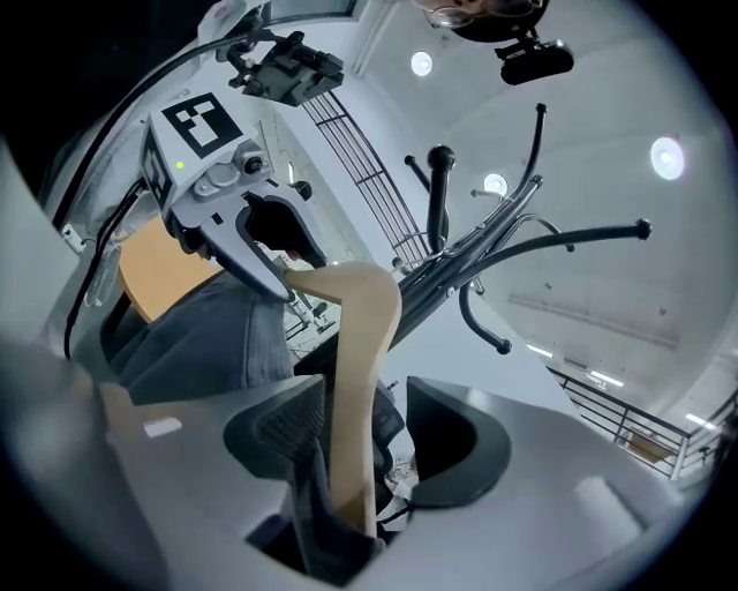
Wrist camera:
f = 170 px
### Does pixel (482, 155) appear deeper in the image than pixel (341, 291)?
yes

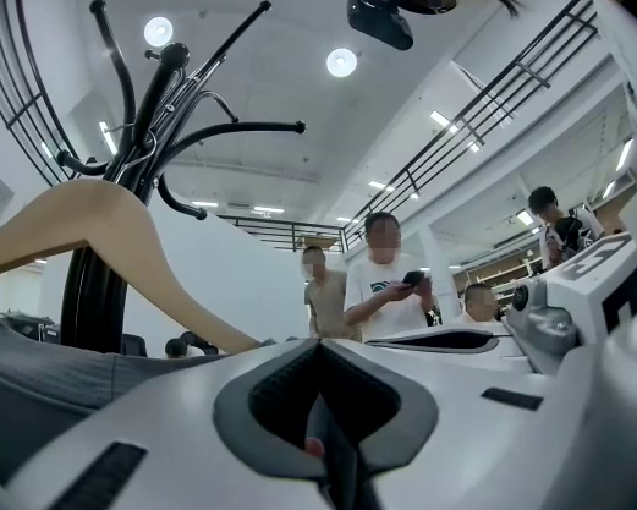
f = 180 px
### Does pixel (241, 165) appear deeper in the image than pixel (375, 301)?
yes

